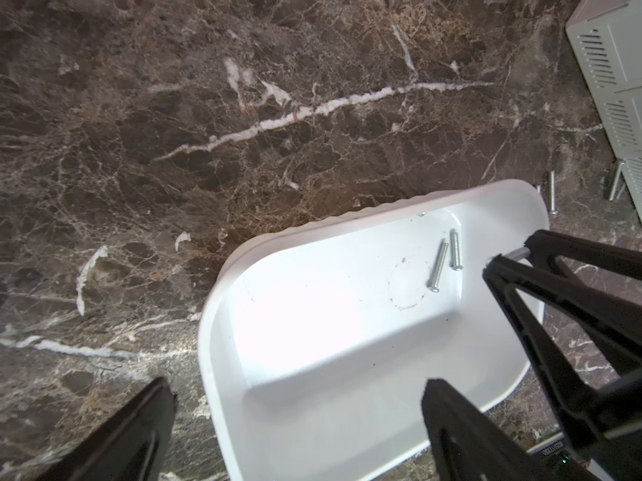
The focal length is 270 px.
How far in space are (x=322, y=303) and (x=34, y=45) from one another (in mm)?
219

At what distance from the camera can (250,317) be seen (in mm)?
193

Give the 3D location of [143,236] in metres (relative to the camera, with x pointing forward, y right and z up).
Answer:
(0.156, -0.108, 0.002)

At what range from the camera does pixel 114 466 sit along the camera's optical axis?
0.062 meters

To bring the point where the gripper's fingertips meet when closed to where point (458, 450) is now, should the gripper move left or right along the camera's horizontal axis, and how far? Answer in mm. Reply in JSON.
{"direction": "right", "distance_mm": 47}

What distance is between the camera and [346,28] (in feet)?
0.611

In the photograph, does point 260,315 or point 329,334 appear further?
point 329,334

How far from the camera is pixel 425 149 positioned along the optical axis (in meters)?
0.233

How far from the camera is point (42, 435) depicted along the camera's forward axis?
0.152 meters

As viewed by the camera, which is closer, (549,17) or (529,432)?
(549,17)

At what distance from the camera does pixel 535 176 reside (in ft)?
0.975

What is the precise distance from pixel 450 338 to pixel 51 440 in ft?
1.029

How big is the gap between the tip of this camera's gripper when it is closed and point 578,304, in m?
0.114

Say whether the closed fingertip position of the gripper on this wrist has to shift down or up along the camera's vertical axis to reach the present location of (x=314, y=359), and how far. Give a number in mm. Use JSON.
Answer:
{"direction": "down", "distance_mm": 42}

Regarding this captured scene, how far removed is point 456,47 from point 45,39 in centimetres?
27.0

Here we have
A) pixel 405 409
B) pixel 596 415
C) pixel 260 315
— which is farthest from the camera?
pixel 405 409

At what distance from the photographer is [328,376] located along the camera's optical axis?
23.1 centimetres

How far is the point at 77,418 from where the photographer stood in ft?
0.519

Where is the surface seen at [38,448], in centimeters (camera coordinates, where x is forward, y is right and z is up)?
(15.2, -17.4, -12.0)

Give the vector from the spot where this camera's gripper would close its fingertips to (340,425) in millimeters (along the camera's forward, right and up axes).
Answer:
(114, 22, -82)

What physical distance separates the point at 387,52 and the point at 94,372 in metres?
0.284

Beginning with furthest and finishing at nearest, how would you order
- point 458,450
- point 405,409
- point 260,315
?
point 405,409 → point 260,315 → point 458,450

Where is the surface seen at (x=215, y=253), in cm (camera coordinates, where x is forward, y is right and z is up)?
(17.6, -7.1, -0.8)

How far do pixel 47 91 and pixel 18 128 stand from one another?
0.075 ft

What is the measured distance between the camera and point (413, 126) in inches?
8.79

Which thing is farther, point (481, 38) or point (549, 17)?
point (549, 17)

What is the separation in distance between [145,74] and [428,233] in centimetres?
23.4
